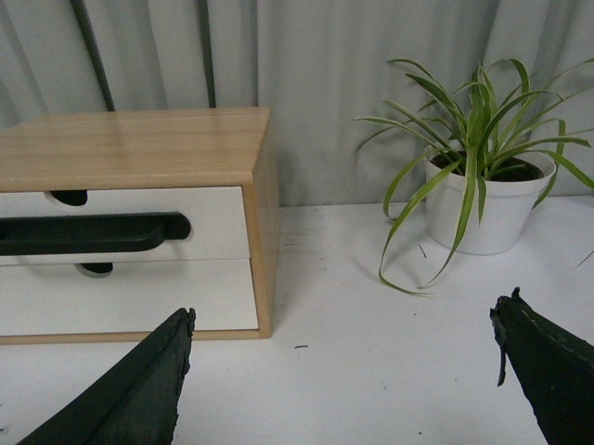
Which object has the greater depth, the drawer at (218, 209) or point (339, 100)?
point (339, 100)

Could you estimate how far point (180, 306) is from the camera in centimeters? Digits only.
40.9

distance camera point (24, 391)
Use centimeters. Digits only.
38.4

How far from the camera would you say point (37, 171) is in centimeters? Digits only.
34.8

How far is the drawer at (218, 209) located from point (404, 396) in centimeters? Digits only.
26.0

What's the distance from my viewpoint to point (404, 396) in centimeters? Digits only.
36.8

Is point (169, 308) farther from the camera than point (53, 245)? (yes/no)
yes

